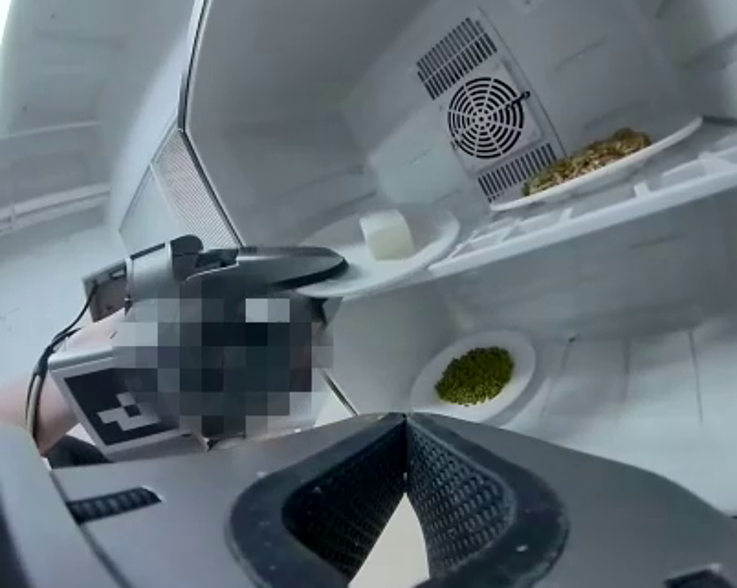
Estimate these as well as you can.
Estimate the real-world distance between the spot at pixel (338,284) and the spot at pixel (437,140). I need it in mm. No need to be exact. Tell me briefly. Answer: Approximately 215 mm.
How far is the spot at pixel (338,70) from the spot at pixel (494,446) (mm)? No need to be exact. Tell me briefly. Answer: ~354 mm
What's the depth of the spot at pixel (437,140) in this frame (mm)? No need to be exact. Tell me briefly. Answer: About 277 mm.
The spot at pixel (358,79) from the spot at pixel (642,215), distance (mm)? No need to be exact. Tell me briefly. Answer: Estimated: 341 mm.
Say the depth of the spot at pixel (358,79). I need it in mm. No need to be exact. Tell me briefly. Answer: I'd estimate 287 mm.
